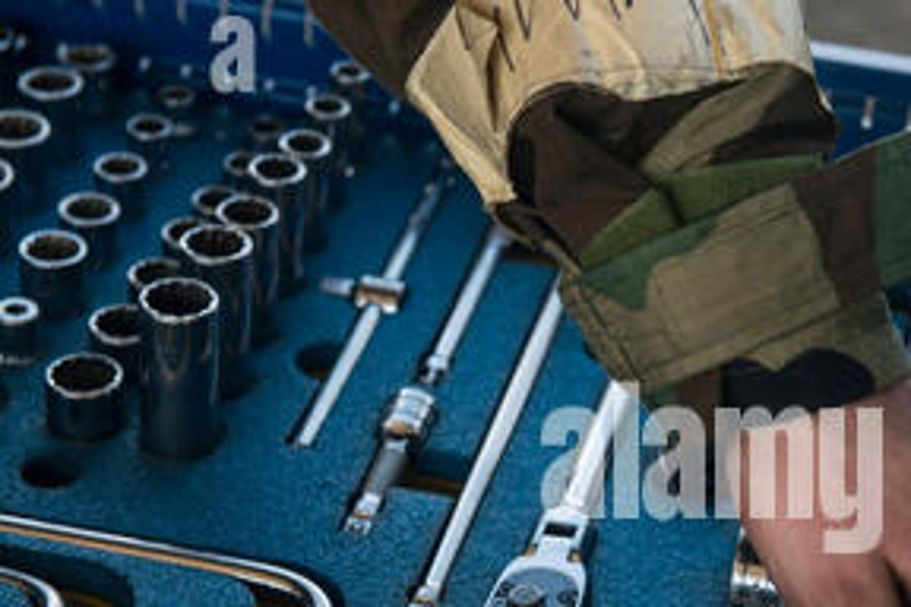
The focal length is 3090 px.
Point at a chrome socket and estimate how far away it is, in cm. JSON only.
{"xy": [181, 371], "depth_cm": 109.1}
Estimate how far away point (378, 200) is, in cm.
126.2
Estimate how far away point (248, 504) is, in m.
1.092
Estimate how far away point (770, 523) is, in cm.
98.2
